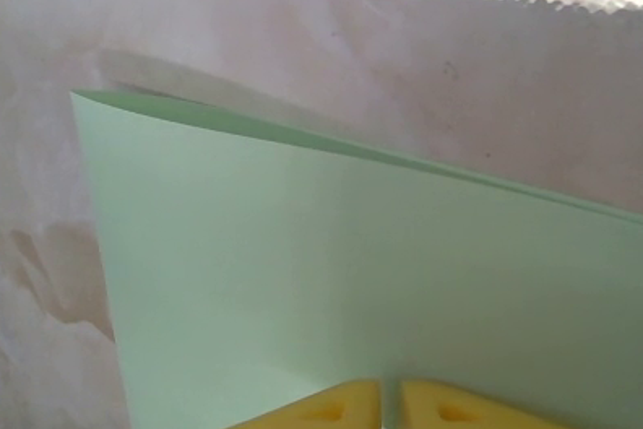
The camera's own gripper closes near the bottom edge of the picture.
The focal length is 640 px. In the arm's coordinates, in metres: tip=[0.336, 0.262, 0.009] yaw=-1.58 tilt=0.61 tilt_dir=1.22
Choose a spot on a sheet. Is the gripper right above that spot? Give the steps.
Sheet: at (361, 260)
Where the gripper would land: (396, 409)
Offset right in the picture ≈ -0.005 m
Offset up in the picture ≈ 0.023 m
Picture right, in the arm's axes = (cos(yaw), sin(yaw)) = (cos(-1.58), sin(-1.58)) = (-0.009, -1.000)
Picture up, in the arm's axes = (-sin(yaw), cos(yaw)) = (1.000, -0.009)
Move = offset right * picture right + offset up * picture up = -0.005 * (-0.009, -1.000) + 0.023 * (1.000, -0.009) = (0.023, 0.005) m
New position = tip + move = (0.336, 0.262) + (0.023, 0.005) = (0.359, 0.267) m
Distance to move = sqrt(0.023^2 + 0.005^2) = 0.024 m
Lined up (within 0.02 m)? 0.024 >= 0.02, so no
